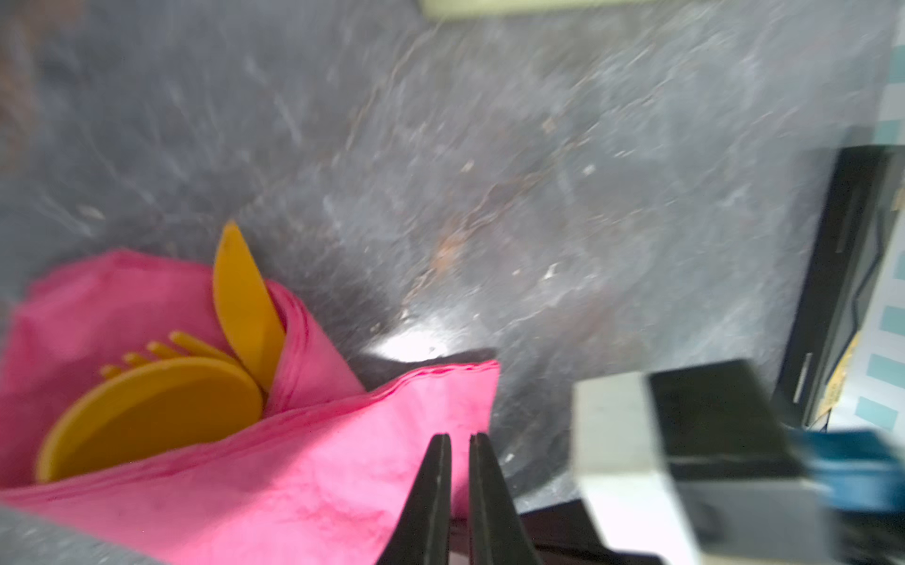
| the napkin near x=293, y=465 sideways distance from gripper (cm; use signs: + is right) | -4.9 |
